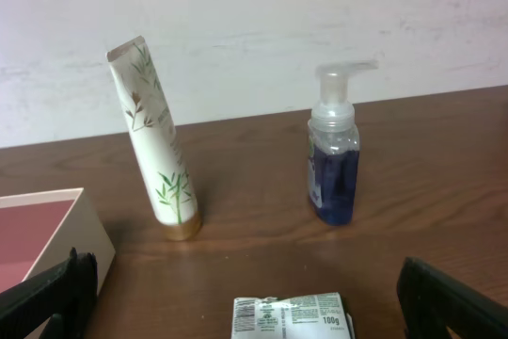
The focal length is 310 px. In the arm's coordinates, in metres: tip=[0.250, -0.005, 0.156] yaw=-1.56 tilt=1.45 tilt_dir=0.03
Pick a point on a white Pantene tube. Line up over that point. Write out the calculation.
White Pantene tube: at (146, 109)
Where the gripper would land: below the image
Error right in the image ≈ -0.091 m
Error up in the image ≈ 0.193 m
Image right, in the arm's axes = (cos(yaw), sin(yaw)) = (cos(-1.56), sin(-1.56)) = (0.011, -1.000)
Image up, in the arm's axes = (-sin(yaw), cos(yaw)) = (1.000, 0.011)
Move = error right × image right + error up × image up = -0.091 × (0.011, -1.000) + 0.193 × (1.000, 0.011) = (0.192, 0.093) m
Target = tip + move = (0.250, -0.005) + (0.192, 0.093) = (0.442, 0.088) m
Distance to move = √(0.192² + 0.093²) = 0.213 m
Lined up before the move (within 0.02 m)? 0.213 ≥ 0.02, so no
